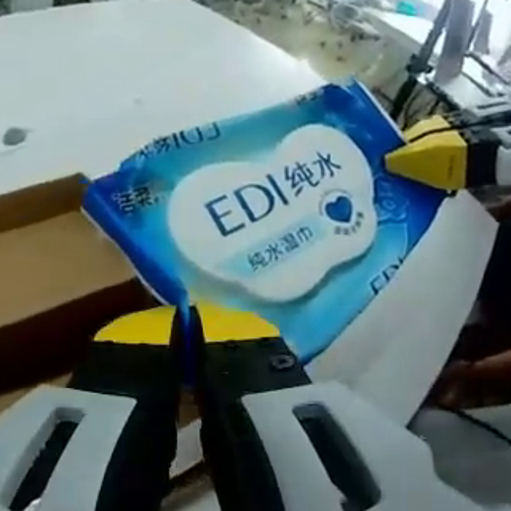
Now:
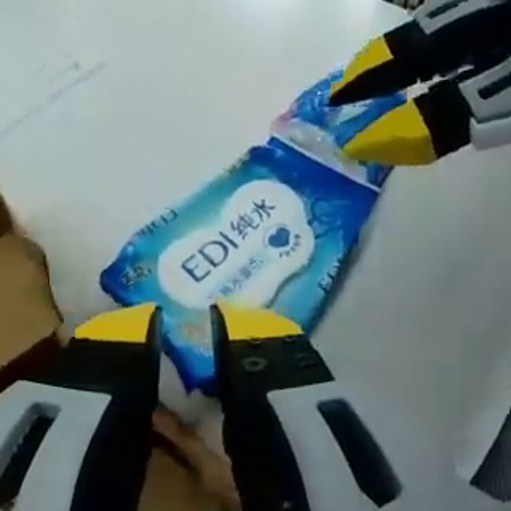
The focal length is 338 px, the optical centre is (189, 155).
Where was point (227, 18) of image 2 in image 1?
[261, 104]
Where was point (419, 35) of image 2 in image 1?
moved
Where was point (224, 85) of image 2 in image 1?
hidden
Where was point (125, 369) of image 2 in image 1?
on the gripper
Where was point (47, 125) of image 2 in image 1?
[110, 142]
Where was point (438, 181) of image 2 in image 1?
hidden
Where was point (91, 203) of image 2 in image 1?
hidden
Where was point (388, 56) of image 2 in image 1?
moved
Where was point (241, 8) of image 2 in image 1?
[274, 99]
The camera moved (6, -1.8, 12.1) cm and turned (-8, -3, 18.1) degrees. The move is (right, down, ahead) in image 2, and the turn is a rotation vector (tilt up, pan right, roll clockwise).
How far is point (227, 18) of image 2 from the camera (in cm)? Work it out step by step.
Same point in image 1: (261, 104)
Lens distortion: too large to triangulate
Estimated depth ≈ 47.3 cm
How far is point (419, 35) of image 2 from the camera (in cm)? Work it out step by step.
Same point in image 1: it moved, so can't triangulate
Estimated depth ≈ 13.5 cm
